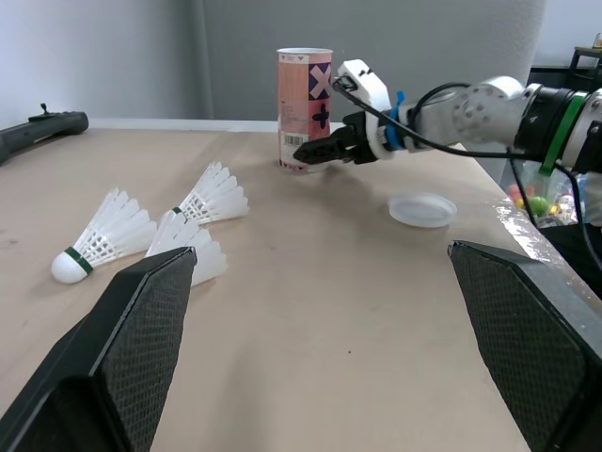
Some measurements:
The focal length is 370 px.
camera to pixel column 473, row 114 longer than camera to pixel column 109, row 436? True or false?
true
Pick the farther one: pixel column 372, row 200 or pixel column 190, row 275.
pixel column 372, row 200
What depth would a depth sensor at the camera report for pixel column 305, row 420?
182 millimeters
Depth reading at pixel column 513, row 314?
73 millimeters
